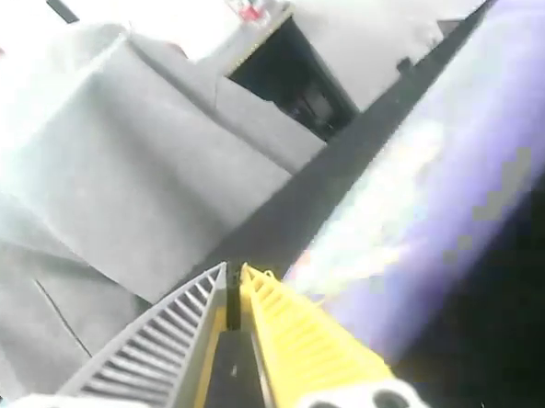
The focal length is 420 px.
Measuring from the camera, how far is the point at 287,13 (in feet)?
4.870

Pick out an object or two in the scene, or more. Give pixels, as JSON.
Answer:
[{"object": "pouch", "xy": [465, 188]}]

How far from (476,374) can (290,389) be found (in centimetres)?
15.0

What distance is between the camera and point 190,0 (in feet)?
5.489

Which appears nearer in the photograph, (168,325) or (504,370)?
(168,325)

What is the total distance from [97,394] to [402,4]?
158.2 cm

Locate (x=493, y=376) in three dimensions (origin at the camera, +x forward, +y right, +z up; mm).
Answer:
(186, 98, -76)

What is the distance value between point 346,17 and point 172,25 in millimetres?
707

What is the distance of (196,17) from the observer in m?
1.698

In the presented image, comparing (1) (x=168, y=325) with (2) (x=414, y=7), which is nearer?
(1) (x=168, y=325)

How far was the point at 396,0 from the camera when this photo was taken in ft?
4.629

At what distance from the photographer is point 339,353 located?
8.7 centimetres

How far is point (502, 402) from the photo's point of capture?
178mm

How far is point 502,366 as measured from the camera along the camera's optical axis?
0.613 feet

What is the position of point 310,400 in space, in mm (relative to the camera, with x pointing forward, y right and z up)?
(71, 6, -33)

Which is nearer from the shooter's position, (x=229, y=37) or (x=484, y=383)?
(x=484, y=383)

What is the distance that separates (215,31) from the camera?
1716 mm

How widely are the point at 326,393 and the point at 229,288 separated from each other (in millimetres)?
50
